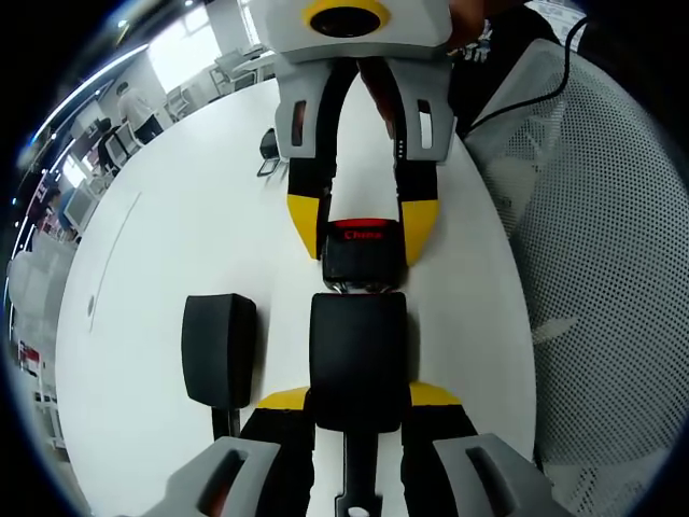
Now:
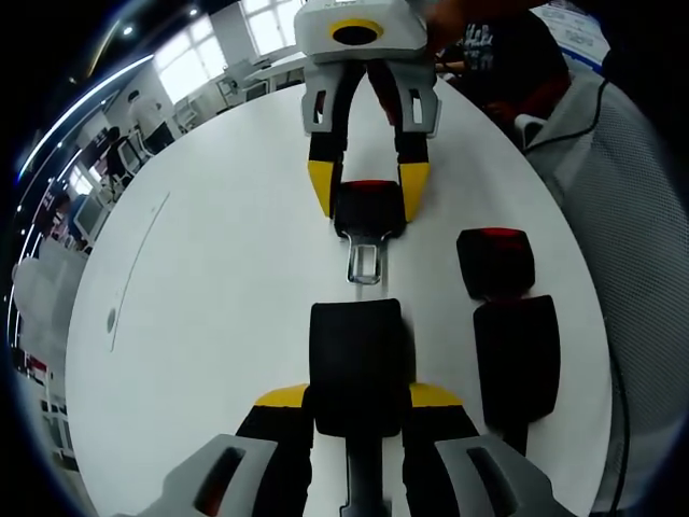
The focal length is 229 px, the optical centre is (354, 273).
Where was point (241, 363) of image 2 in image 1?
[162, 334]
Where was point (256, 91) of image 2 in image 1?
[245, 81]
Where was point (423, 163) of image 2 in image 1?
moved
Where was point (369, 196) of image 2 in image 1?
moved
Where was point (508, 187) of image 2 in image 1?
hidden
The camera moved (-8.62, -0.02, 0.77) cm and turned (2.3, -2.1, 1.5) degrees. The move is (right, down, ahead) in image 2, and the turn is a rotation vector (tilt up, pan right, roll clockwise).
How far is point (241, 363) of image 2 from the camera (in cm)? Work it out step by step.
In image 1: (162, 334)
Lens distortion: too large to triangulate
Estimated depth ≈ 14.6 cm
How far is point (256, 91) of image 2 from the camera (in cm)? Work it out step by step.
In image 1: (245, 81)
Lens distortion: too large to triangulate
Estimated depth ≈ 135.5 cm
